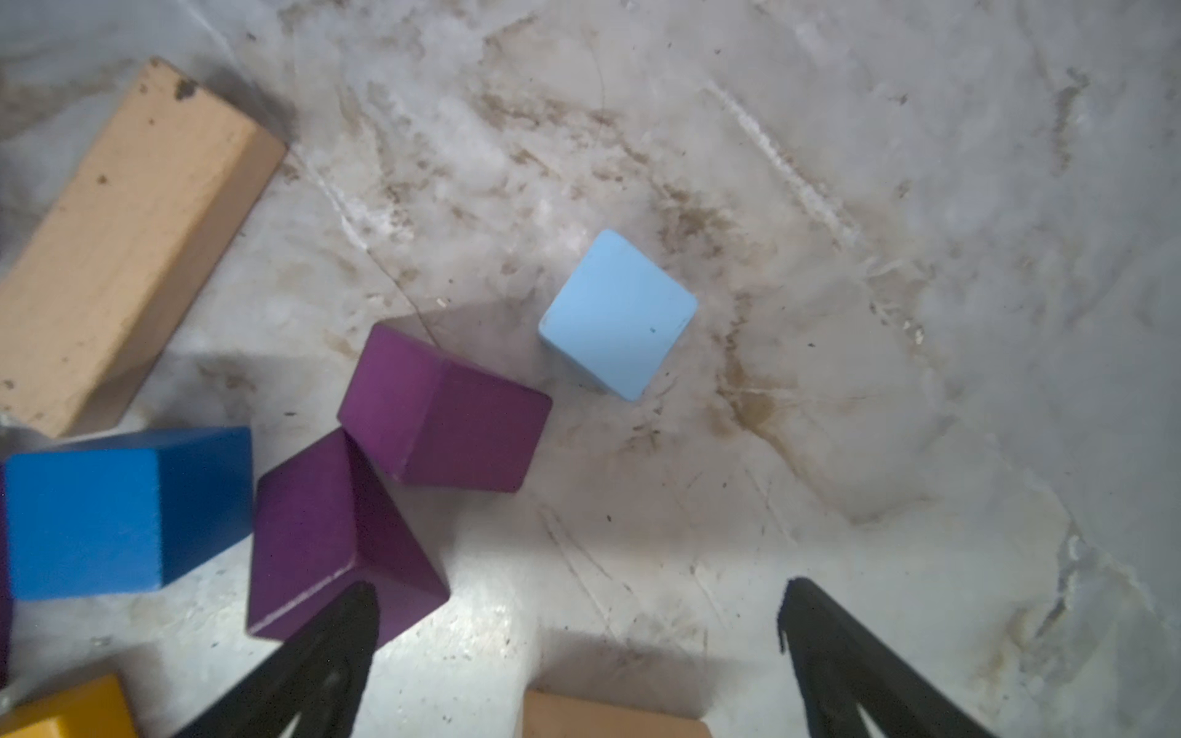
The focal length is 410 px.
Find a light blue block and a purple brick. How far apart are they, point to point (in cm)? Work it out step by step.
Light blue block: at (620, 311), depth ~ 10.1 cm
Purple brick: at (334, 536), depth ~ 10.1 cm
Offset across the image ~ 8.7 cm
Depth offset = 10.1 - 10.1 = 0.0 cm
Straight-line distance = sqrt(offset across the image**2 + depth offset**2) = sqrt(8.7**2 + 0.0**2) = 8.7 cm
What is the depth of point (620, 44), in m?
0.130
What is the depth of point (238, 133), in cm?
10.4
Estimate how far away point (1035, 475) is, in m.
0.147
